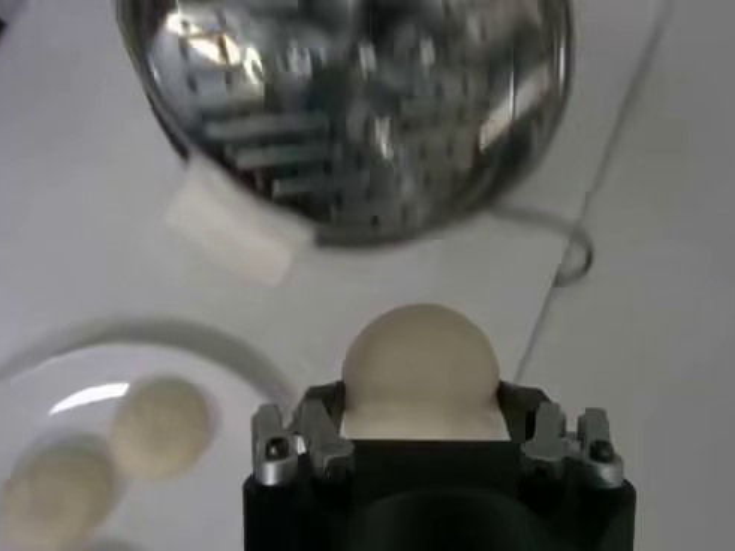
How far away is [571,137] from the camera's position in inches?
24.14

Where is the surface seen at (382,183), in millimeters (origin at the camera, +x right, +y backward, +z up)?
(13, -404, 75)

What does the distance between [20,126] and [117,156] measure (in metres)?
0.081

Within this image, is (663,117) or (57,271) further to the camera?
(663,117)

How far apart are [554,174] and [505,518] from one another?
0.555 meters

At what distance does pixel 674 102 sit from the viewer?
2.160 ft

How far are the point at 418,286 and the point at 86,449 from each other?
357 mm

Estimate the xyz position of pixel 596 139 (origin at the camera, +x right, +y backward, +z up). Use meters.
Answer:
(0.301, -0.623, 0.177)

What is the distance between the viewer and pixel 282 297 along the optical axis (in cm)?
51.1

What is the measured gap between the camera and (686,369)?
0.634 m

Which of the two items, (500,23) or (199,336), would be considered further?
(199,336)

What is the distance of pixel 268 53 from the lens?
377 mm

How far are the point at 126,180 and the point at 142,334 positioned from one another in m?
0.147

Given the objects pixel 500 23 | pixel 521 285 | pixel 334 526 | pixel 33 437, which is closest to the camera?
pixel 334 526

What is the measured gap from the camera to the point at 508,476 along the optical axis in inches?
5.71

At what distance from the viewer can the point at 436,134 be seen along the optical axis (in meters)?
0.407

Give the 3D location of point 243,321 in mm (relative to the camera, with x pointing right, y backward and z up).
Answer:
(-124, -501, -46)

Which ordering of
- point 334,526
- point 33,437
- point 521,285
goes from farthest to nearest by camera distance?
point 521,285, point 33,437, point 334,526

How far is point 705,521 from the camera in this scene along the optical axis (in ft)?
2.116

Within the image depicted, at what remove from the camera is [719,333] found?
649 mm

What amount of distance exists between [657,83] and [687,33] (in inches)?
3.85

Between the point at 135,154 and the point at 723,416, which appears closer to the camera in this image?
the point at 135,154

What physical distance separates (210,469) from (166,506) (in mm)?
51
